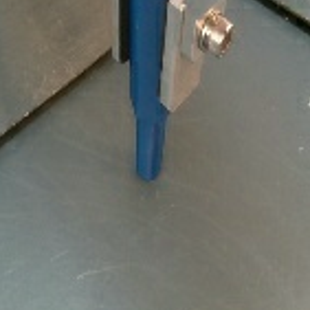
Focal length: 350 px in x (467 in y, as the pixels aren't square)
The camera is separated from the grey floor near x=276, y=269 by 18 centimeters.
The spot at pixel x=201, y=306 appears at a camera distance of 17 centimeters.
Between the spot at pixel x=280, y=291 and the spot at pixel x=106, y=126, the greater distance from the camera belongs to the spot at pixel x=106, y=126.
